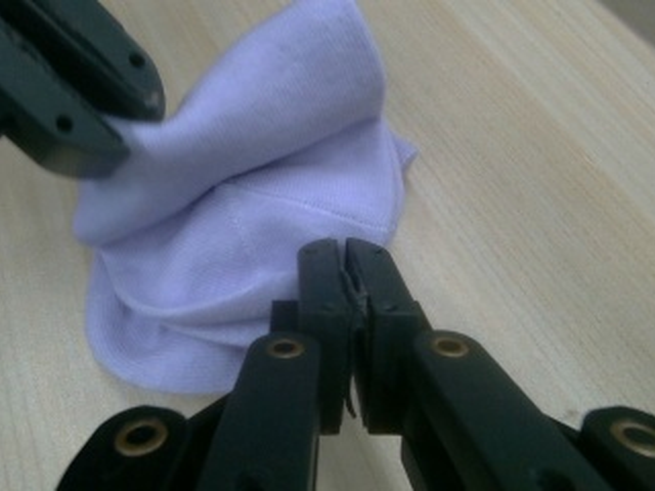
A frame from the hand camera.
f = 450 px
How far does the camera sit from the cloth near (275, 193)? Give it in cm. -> It's 9.5 centimeters away.
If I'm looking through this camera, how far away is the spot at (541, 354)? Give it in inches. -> Looks like 4.6 inches.
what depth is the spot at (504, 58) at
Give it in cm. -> The spot at (504, 58) sits about 15.4 centimeters away.
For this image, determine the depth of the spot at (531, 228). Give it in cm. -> Depth: 13.1 centimeters.
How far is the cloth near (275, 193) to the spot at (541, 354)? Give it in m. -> 0.080 meters
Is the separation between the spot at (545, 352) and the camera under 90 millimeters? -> no
